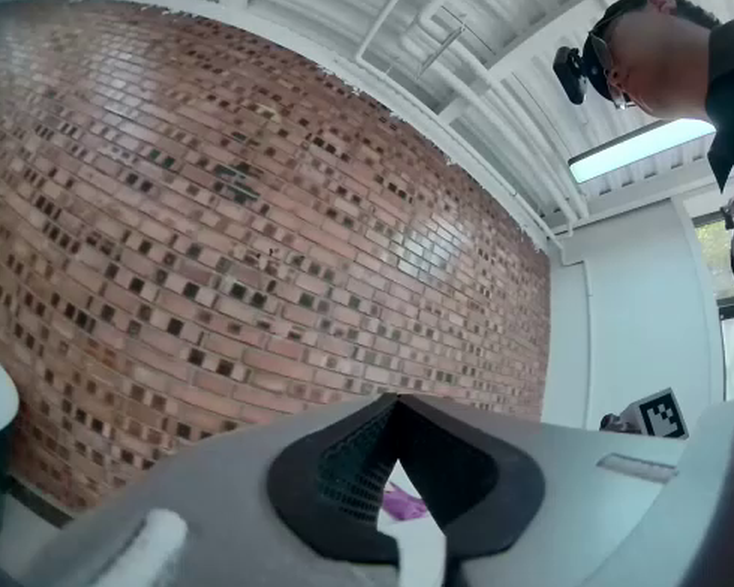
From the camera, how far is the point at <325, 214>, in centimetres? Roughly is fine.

Roughly 88 centimetres from the viewpoint.

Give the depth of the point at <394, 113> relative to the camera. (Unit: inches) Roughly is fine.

It's about 45 inches away.

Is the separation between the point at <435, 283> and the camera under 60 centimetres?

Nope.

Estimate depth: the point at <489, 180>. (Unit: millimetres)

I'd say 1434 millimetres.

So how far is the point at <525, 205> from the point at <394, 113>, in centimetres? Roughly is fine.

Just about 120 centimetres.

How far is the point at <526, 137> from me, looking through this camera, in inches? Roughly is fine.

46 inches, roughly.

